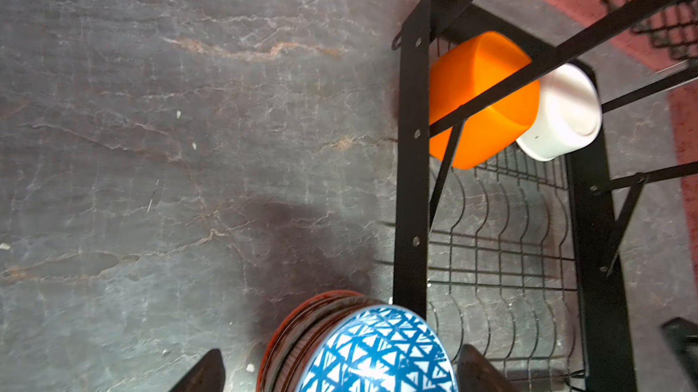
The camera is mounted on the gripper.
- To slip past the orange bowl near (x=485, y=60) without contact, should the gripper travel along the right or left part of the frame?
- Left.
- Suppose the picture is shown in a mirror. Does the orange bowl near (x=485, y=60) then appear on the right?
- No.
